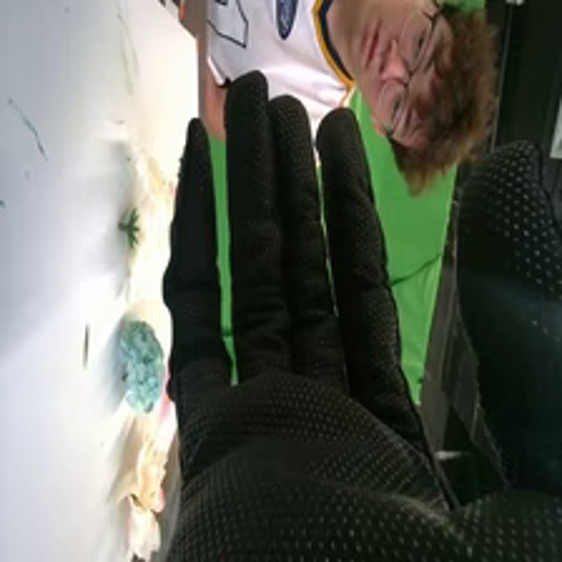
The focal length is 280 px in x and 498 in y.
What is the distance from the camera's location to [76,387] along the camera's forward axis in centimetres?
18.8

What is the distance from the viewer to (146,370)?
0.237m

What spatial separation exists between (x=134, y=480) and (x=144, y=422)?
47mm

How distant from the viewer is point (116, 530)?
0.803 ft

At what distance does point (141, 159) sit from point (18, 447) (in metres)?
0.164

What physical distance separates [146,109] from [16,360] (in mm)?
174

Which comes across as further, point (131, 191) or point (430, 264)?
point (430, 264)

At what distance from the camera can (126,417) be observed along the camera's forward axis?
257 mm

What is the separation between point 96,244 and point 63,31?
0.257ft

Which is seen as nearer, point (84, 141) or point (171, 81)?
point (84, 141)

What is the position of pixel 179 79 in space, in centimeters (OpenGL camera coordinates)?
(-13.1, 14.1, -35.4)

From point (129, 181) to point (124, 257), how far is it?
1.46 inches

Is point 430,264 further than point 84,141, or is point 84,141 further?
point 430,264

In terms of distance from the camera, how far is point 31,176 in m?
0.147

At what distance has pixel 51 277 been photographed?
163mm

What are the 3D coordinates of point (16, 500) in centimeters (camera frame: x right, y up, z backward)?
(-13.8, -6.4, -14.5)

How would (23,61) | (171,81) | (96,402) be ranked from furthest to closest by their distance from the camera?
(171,81) → (96,402) → (23,61)

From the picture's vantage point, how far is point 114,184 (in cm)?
22.2

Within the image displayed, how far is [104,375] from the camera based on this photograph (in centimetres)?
21.8

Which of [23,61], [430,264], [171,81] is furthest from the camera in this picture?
[430,264]

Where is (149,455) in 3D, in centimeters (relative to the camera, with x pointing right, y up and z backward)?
(-12.8, -9.4, -26.7)

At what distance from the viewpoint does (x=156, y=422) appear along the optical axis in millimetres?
326

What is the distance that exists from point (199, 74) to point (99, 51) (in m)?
0.261
